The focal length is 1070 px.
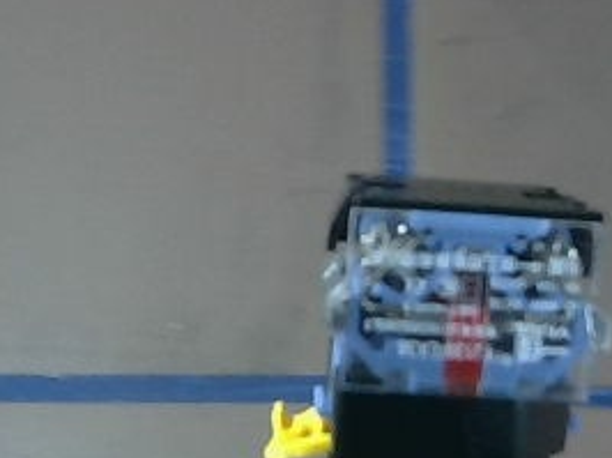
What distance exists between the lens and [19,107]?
1.175ft

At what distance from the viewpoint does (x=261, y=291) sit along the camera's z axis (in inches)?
14.34

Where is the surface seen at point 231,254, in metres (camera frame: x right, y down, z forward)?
(-0.025, 0.008, 0.363)

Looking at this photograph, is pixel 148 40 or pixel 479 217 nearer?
pixel 479 217

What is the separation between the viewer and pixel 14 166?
0.361 meters

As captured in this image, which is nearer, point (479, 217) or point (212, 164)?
point (479, 217)

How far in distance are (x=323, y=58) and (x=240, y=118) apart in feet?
0.112

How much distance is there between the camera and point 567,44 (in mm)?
351

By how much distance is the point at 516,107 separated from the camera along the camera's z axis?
13.93 inches

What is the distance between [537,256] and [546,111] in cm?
22.8

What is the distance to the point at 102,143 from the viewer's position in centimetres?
35.9

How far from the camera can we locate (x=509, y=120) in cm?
35.5

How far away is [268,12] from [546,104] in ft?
0.321

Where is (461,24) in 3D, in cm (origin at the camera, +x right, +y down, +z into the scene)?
(5.2, -6.8, 35.1)

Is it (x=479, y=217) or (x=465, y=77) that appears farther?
(x=465, y=77)

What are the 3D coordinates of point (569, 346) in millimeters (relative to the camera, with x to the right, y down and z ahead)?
(34, 15, 137)

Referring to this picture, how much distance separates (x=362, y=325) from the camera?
13.6cm

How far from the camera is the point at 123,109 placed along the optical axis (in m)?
0.357

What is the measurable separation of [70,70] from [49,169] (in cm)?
3.4

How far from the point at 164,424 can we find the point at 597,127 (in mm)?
178

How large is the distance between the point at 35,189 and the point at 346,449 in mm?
245
